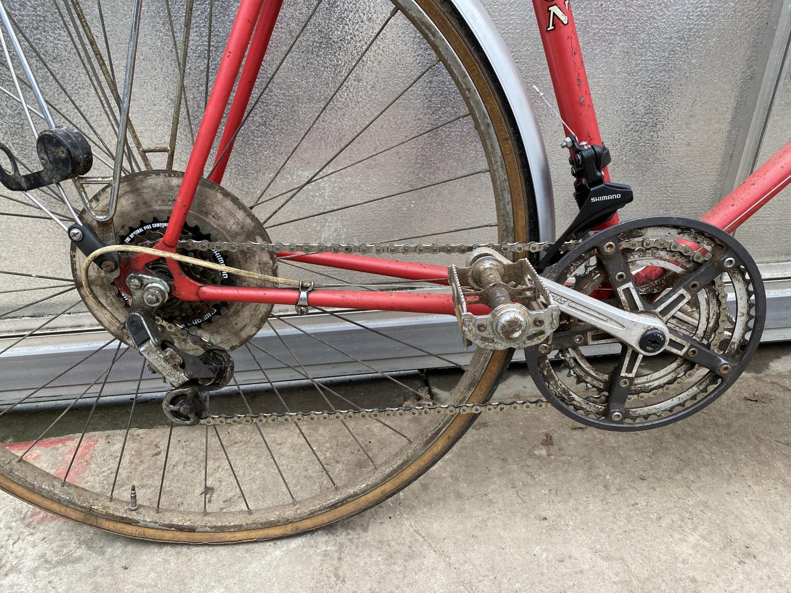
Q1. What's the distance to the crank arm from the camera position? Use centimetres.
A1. I'd say 53.2 centimeters.

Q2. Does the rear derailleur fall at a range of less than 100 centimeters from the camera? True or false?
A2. True.

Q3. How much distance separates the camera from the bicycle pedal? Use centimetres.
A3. That's 47.7 centimeters.

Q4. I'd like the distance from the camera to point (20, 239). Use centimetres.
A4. Its depth is about 77.6 centimeters.

